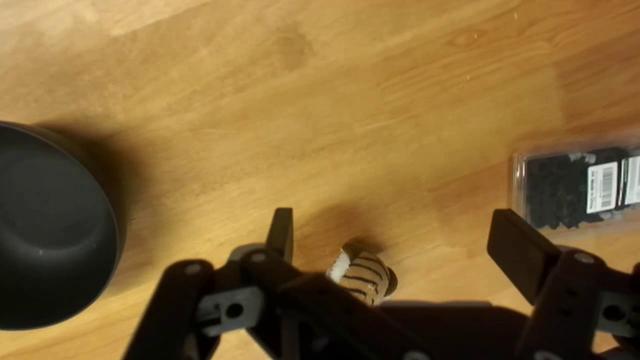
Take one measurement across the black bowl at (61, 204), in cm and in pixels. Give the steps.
True span ≈ 14.9 cm
Edges: (62, 137), (62, 320)
Span in the image = 320 - 137 = 183 px
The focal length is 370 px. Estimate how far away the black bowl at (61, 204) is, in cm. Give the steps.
Depth = focal length * true span / span in the image = 370 * 14.9 / 183 = 30.1 cm
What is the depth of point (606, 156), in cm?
37.0
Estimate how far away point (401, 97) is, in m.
0.342
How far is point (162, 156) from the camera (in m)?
0.334
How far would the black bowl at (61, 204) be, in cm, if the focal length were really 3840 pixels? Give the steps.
Depth = focal length * true span / span in the image = 3840 * 14.9 / 183 = 312.7 cm
